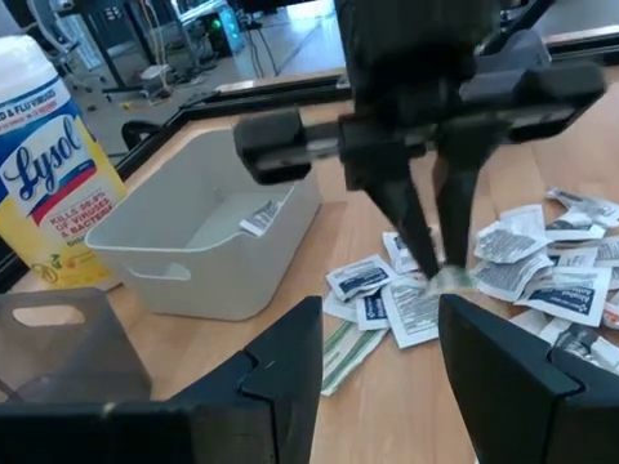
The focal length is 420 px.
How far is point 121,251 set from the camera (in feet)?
0.97

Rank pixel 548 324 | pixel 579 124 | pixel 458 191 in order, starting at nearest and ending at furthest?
pixel 458 191 < pixel 548 324 < pixel 579 124

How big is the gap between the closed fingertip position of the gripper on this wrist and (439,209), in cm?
10.5

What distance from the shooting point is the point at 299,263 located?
366 millimetres

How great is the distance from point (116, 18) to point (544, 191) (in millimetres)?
4814

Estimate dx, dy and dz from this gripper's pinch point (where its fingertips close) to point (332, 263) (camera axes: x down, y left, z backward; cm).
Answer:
(0.7, -0.2, -24.7)

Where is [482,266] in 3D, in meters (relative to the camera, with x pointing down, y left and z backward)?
(0.025, -0.128, -0.300)

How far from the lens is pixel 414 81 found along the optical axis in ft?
0.62

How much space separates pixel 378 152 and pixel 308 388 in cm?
13.2

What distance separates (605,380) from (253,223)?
37.7 centimetres

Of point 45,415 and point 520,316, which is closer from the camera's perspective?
point 45,415

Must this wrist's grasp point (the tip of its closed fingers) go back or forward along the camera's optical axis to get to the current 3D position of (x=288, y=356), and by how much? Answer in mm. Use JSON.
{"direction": "back", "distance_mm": 36}

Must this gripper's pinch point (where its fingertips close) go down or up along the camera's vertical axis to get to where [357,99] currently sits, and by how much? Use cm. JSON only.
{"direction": "up", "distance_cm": 8.2}

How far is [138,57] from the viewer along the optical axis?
435.5 cm

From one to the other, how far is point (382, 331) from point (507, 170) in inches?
8.95

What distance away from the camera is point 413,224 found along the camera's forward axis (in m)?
0.19

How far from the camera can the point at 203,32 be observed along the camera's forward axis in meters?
4.43

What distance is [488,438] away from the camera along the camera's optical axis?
7.7 cm

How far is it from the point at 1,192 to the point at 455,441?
0.36 metres

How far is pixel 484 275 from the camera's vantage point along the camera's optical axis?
0.29 metres

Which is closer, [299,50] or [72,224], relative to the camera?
[72,224]

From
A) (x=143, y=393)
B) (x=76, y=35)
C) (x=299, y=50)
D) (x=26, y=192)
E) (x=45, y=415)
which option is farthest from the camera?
(x=76, y=35)

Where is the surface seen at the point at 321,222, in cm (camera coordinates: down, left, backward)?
(-0.9, -1.3, -40.9)

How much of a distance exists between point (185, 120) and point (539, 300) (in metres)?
0.66

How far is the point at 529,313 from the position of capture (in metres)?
0.26

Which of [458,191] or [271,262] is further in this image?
[271,262]

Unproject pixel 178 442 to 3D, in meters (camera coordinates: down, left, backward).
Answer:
(0.018, 0.011, -0.037)
